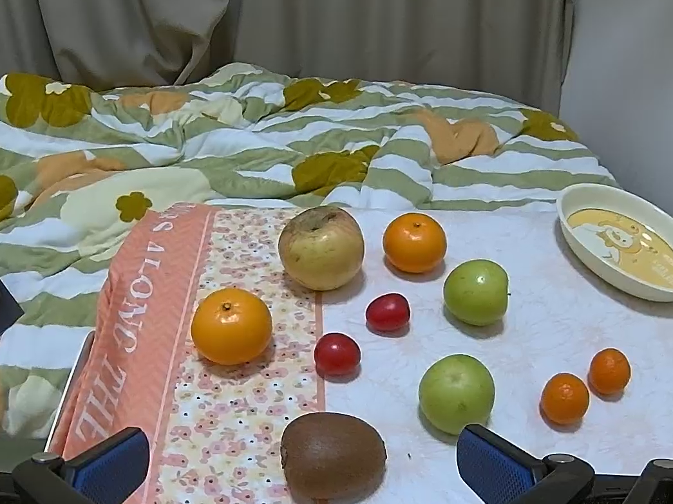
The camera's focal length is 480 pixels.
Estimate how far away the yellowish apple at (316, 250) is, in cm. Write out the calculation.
Actual size ≈ 6.8 cm
Endpoints: (282, 262), (362, 235)
Size in pixels = √((362 - 282)² + (262 - 235)²) = 84 px
Depth = focal length × actual size / size in pixels = 480 × 6.8 / 84 = 38.9 cm
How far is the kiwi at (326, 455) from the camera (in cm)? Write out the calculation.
Actual size ≈ 6.2 cm
Endpoints: (281, 455), (386, 455)
Size in pixels = 386 - 281 = 105 px
Depth = focal length × actual size / size in pixels = 480 × 6.2 / 105 = 28.3 cm
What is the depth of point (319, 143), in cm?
99.9
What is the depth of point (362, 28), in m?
1.328
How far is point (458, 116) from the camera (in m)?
1.152
